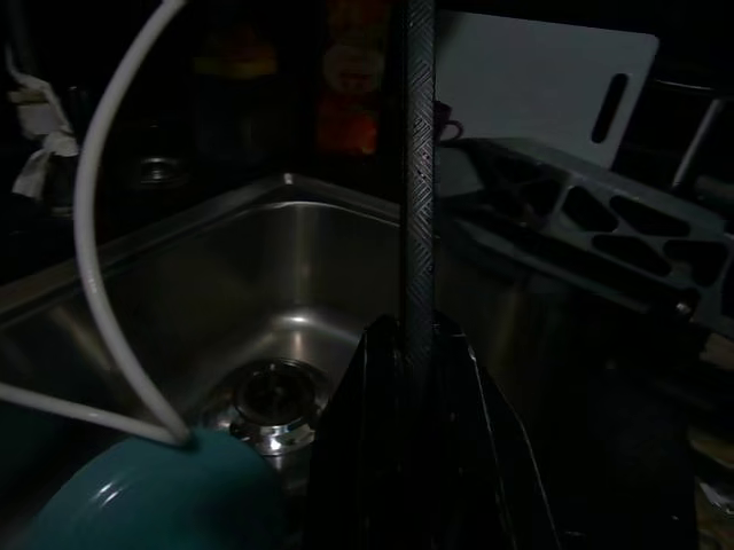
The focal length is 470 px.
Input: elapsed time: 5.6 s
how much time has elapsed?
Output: 5.6 seconds
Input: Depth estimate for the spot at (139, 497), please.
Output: About 15.2in.
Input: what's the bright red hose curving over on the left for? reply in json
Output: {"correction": "the hose on the left is white, not red", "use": "not clear from the photo"}
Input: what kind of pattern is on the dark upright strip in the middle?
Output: it has a textured pattern of fine slanted lines that form zigzag or diamond shapes.
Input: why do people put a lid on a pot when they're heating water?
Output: a lid keeps the heat in so the water boils faster.
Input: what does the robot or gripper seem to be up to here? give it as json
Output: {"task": "seems to be working at a kitchen sink, maybe handling something in it", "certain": false}
